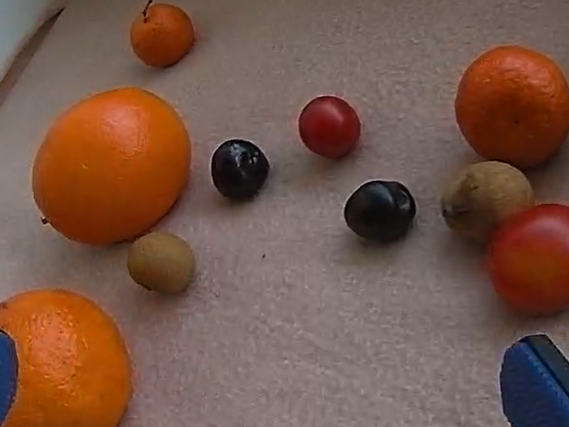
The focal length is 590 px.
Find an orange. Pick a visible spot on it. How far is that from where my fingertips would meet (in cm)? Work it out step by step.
Where the fingertips would meet: pixel (257, 331), depth ≈ 12.9 cm
Orange: pixel (112, 162), depth ≈ 24.0 cm
Forward = object depth - fingertip depth = 24.0 - 12.9 = 11.1 cm
Right of the fingertips ≈ -5.9 cm
Down from the fingertips ≈ -3.9 cm
Total distance = sqrt(forward^2 + right^2 + down^2) = sqrt(11.1^2 + (-5.9)^2 + (-3.9)^2) = 13.2 cm
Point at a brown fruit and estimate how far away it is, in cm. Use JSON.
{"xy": [486, 191], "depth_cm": 17.2}
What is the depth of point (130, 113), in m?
0.25
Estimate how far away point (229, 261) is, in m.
0.23
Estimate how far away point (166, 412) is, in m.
0.20
